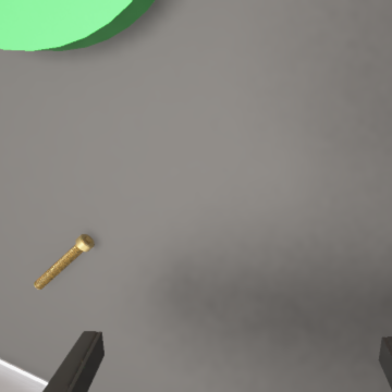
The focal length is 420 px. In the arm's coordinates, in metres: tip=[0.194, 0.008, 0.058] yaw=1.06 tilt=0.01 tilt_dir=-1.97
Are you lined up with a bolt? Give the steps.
Bolt: pixel (65, 260)
Spot straight below the gripper: (243, 268)
Offset right in the image ≈ -0.080 m
Offset up in the image ≈ 0.006 m
Image right, in the arm's axes = (cos(yaw), sin(yaw)) = (cos(1.06), sin(1.06)) = (0.489, 0.872)
Image up, in the arm's axes = (-sin(yaw), cos(yaw)) = (-0.872, 0.489)
Move = offset right · image right + offset up · image up = -0.080 · (0.489, 0.872) + 0.006 · (-0.872, 0.489) = (-0.044, -0.067) m
Goal = tip + move = (0.194, 0.008) + (-0.044, -0.067) = (0.150, -0.059) m
Distance to move = √((-0.044)² + (-0.067)²) = 0.080 m
Lined up (within 0.02 m)? 0.080 ≥ 0.02, so no
